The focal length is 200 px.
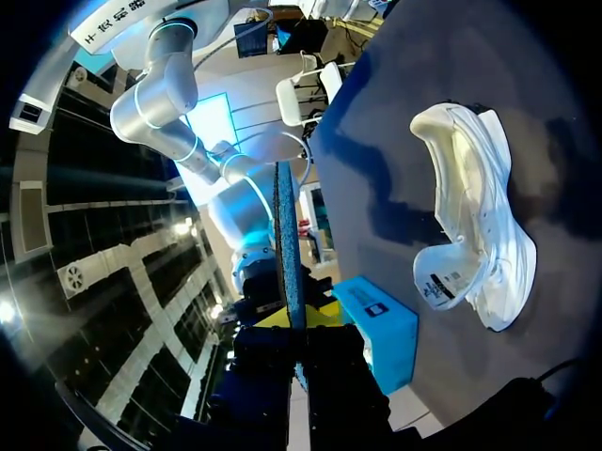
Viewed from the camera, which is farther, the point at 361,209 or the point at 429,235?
the point at 361,209

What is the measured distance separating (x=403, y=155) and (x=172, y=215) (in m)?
6.682

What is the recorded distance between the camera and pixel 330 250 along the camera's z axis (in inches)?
80.76

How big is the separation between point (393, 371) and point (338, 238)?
2.126 ft

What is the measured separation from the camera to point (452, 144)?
7.02 inches

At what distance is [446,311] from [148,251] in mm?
5724

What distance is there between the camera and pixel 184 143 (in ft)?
1.319

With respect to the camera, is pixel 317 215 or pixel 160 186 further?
pixel 160 186

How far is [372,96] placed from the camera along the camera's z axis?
0.354 m

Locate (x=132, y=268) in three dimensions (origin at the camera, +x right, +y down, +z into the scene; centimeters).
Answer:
(-391.3, 89.7, 337.2)

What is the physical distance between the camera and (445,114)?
127 mm

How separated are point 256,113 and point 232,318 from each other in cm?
213.5

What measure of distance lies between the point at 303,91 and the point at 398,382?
2158mm

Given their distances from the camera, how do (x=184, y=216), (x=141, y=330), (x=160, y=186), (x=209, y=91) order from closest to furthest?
1. (x=209, y=91)
2. (x=141, y=330)
3. (x=160, y=186)
4. (x=184, y=216)

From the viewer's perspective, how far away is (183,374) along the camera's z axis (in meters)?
3.526

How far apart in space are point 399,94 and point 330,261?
5.669ft

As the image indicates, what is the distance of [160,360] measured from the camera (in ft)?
9.923

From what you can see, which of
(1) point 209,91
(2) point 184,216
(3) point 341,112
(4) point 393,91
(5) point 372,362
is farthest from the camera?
(2) point 184,216

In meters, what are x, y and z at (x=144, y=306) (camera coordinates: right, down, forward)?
(-3.643, 1.808, 3.362)

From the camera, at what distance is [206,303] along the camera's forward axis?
20.442 ft

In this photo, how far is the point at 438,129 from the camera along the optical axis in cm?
14.8

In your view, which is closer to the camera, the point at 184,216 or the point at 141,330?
the point at 141,330

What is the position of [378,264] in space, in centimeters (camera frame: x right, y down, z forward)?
(24.6, 10.7, 57.6)
